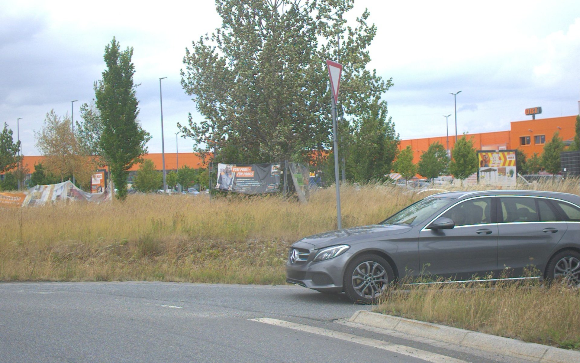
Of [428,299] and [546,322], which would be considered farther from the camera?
[428,299]

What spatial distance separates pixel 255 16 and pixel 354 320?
23.5 m

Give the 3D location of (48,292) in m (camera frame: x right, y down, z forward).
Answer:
(-3.47, 1.65, 14.96)

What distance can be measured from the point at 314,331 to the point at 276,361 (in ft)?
5.92

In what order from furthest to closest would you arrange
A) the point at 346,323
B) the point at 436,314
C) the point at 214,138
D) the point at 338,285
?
the point at 214,138, the point at 338,285, the point at 346,323, the point at 436,314

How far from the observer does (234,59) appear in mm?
34922

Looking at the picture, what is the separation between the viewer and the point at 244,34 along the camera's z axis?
36.1 m

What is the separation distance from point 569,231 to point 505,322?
4.66 m

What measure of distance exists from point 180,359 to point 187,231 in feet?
41.3

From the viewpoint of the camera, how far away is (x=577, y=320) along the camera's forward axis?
9.28 meters

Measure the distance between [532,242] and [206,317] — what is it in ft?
15.2

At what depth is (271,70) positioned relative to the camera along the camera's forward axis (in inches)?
1300

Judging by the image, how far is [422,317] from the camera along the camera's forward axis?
10.6m

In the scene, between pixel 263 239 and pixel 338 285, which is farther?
pixel 263 239

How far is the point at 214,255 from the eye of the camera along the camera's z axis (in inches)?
798

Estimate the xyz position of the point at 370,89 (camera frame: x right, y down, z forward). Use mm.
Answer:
(2588, -2735, 32503)

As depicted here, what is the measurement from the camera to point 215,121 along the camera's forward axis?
34.4m

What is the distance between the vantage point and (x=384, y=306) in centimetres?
1115

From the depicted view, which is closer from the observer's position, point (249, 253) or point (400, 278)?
point (400, 278)

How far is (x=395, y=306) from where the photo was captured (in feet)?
36.4

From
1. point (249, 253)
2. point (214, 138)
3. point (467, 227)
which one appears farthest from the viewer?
point (214, 138)

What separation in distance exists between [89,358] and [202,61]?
2636cm

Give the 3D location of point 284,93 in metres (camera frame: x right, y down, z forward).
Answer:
(-0.12, -2.63, 32.37)
